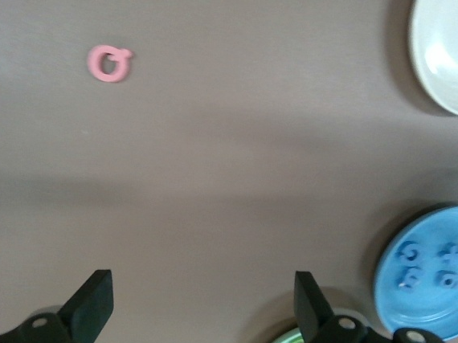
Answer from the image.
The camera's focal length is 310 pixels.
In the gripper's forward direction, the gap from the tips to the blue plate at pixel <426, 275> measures 240 millimetres.
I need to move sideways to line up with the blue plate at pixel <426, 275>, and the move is 281 millimetres to the right.
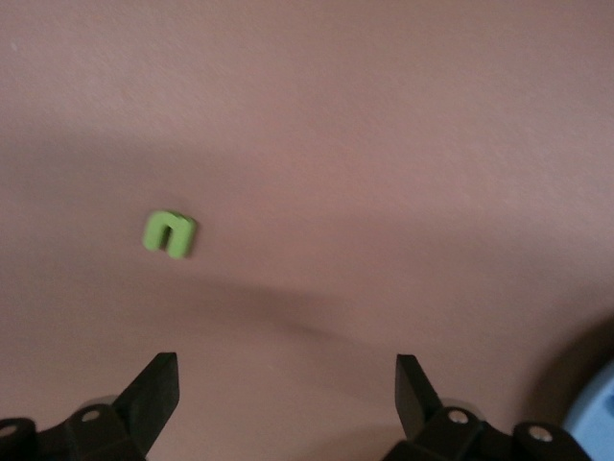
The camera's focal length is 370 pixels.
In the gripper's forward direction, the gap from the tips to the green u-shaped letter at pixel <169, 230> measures 55 millimetres.
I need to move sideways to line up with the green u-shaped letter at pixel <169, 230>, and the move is 71 millimetres to the left.
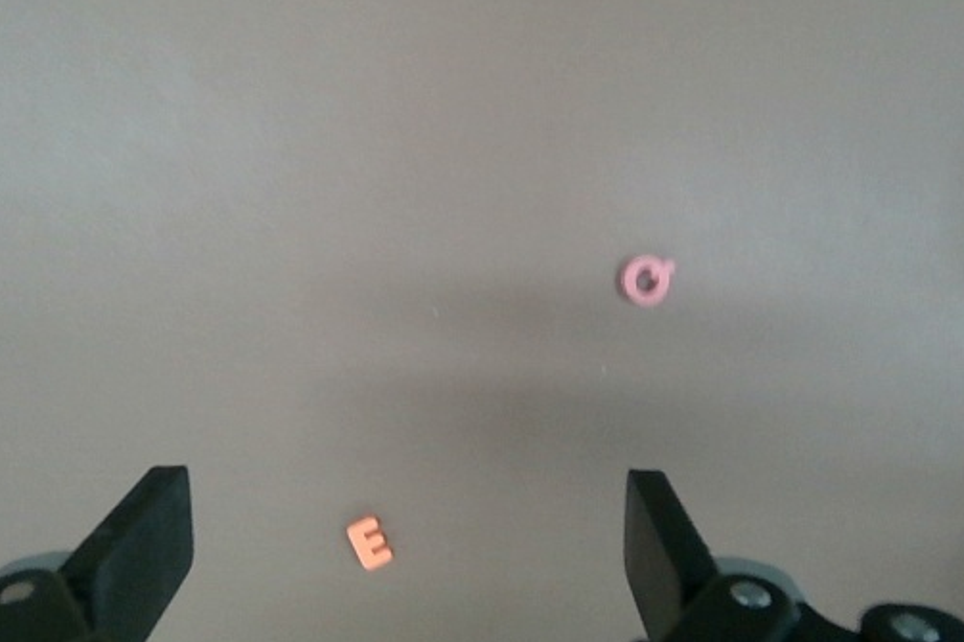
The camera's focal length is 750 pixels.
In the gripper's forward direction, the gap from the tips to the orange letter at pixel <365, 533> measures 319 millimetres.
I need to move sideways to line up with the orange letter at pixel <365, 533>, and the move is 50 millimetres to the left.
